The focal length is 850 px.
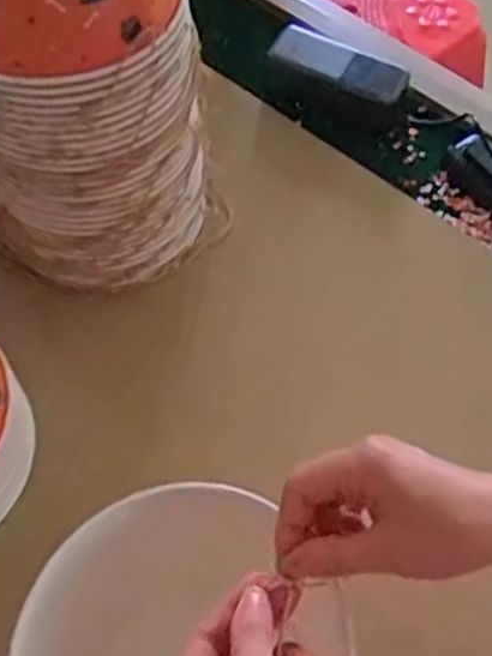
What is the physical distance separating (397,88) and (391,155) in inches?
2.46

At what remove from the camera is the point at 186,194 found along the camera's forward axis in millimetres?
657

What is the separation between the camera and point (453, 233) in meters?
0.720

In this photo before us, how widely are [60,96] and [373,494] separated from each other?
302mm

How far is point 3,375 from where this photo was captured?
0.577 meters

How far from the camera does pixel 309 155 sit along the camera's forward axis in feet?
2.475

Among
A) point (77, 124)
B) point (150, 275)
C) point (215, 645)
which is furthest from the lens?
point (150, 275)

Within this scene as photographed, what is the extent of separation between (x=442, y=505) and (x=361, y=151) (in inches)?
18.38

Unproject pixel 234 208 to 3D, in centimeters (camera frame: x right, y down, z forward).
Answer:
(-0.9, -10.4, 73.2)

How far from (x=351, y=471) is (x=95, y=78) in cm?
27.8

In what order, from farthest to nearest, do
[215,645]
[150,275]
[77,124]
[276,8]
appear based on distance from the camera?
[276,8] > [150,275] > [77,124] > [215,645]

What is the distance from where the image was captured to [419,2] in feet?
3.662

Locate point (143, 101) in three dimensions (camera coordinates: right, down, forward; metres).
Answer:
(-0.065, -0.146, 0.546)

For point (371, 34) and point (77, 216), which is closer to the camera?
point (77, 216)

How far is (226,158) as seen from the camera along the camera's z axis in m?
0.731

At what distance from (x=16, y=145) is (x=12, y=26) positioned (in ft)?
0.327

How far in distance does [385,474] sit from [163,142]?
297 mm

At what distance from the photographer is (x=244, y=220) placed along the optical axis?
28.90 inches

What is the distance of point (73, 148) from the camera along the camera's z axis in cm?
56.0

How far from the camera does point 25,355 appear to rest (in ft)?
2.364

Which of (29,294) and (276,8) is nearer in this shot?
(29,294)

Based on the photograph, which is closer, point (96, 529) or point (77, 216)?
point (96, 529)

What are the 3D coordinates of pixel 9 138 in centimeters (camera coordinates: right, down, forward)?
(-15.2, -12.3, 56.2)
